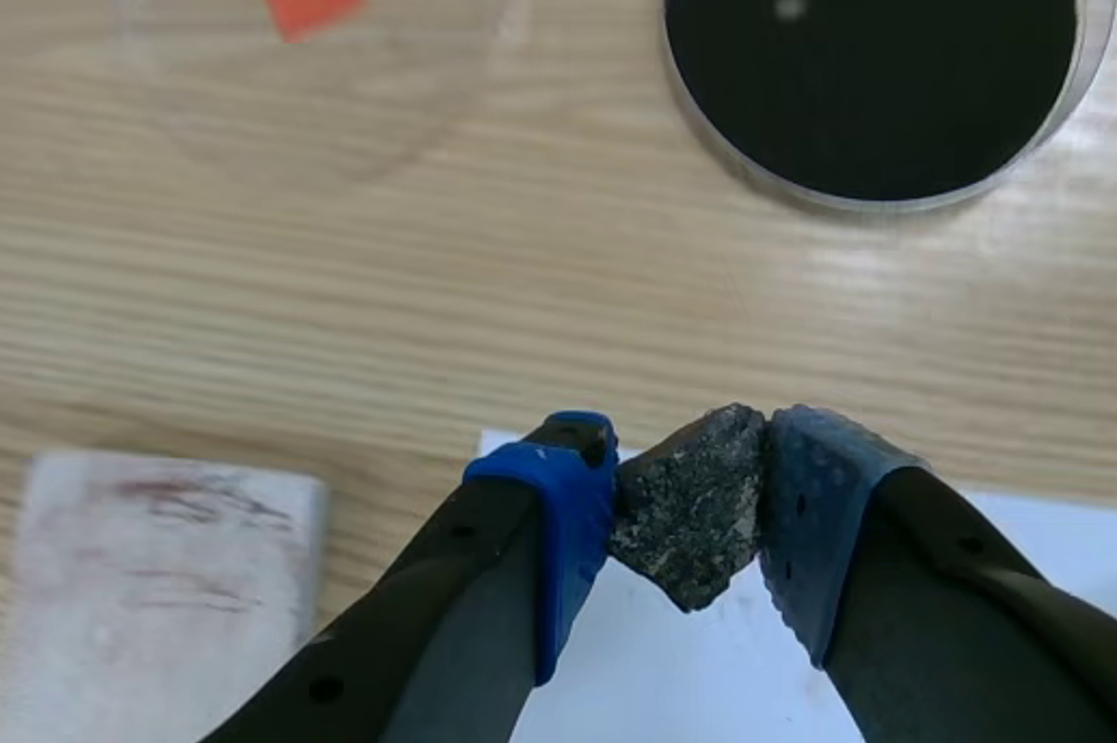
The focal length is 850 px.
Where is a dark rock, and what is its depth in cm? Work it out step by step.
Pixel: (688, 493)
Opposite edges: (617, 501), (757, 510)
Apparent size = √((757 − 617)² + (510 − 501)²) = 140 px
Real size ≈ 2.2 cm
Distance = focal length × real size ÷ apparent size = 850 × 2.2 ÷ 140 = 13.4 cm
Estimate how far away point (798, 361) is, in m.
0.183
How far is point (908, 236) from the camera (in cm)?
18.3
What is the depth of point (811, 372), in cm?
18.3
